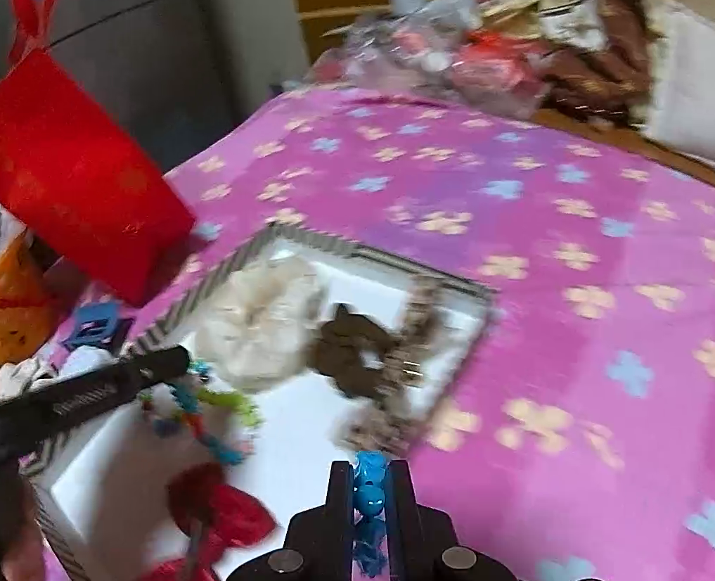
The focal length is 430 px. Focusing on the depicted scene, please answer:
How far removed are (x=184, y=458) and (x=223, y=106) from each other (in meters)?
1.35

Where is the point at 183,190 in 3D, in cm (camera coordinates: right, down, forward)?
(-24.9, -15.2, 58.5)

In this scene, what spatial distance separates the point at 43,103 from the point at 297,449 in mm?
349

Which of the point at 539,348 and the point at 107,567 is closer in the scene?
the point at 107,567

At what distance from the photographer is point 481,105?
28.66 inches

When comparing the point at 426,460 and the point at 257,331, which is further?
the point at 257,331

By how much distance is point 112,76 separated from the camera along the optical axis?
1.00m

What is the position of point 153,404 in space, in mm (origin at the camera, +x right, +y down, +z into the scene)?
(-164, 86, 311)

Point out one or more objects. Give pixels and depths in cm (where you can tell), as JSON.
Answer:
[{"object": "multicolour bracelet", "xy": [201, 411]}, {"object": "pink flowered blanket", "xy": [602, 260], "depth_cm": 37.0}]

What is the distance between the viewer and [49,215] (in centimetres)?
29.8

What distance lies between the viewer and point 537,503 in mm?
221

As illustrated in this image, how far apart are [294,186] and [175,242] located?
0.17 meters

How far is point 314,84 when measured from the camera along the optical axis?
90.4cm

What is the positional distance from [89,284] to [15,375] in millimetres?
164

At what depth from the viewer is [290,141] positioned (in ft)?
2.02

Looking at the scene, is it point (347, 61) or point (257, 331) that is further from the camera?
point (347, 61)

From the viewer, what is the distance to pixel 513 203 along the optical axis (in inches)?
17.87

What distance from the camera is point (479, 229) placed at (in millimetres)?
423
